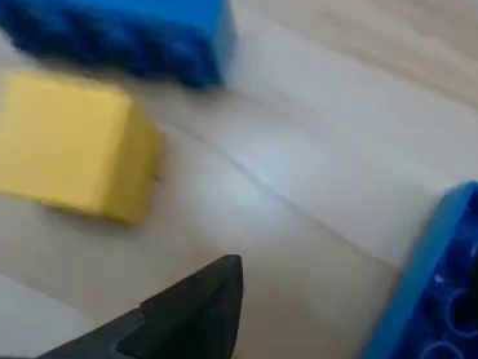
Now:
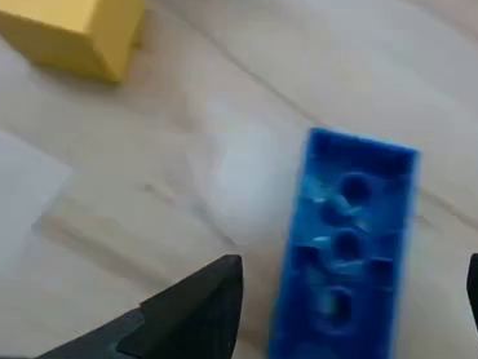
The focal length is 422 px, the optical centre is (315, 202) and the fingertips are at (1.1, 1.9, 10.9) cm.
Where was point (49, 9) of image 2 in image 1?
[54, 185]
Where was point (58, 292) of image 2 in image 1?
out of view
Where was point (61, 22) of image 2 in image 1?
[66, 200]
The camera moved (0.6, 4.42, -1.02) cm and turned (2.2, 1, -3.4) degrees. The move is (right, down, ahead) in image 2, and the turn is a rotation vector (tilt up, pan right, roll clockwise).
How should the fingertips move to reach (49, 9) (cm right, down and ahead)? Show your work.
In image 1: (54, 185)
Lens distortion: small
Corrected for the turn = (54, 185) rotated by (-2.2, -1, 3.4) degrees = (45, 185)
Parallax in y = 185 − 9 = 176 px
Pixels from centre = 185 − 202 = -17 px
Depth = (focal length × move down − pixels from centre × move ahead) / parallax = (422 × 4.42 − (-17) × (-1.02)) / 176 = (1865.24 − 17.34) / 176 = 1847.9 / 176 = 10.5 cm
Right of the camera = (x − centre x) × depth / focal length = (49 − 315) × 10.5 / 422 = -6.6 cm
Down from the camera = (y − centre y) × depth / focal length = (9 − 202) × 10.5 / 422 = -4.8 cm
Offset = (right, down, depth) − fingertips = (-6.6, -4.8, 10.5) − (1.1, 1.9, 10.9) = (-7.7, -6.7, -0.4) cm
Between the fingers? no
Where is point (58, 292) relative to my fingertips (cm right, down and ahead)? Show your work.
In image 1: out of view, so can't triangulate
Depth ≈ 12.1 cm
Right of the camera = (x − centre x) × depth / focal length = (58 − 315) × 12.1 / 422 = -7.4 cm
Down from the camera = (y − centre y) × depth / focal length = (292 − 202) × 12.1 / 422 = 2.6 cm
Offset = (right, down, depth) − fingertips = (-7.4, 2.6, 12.1) − (1.1, 1.9, 10.9) = (-8.5, 0.7, 1.2) cm
Between the fingers? no
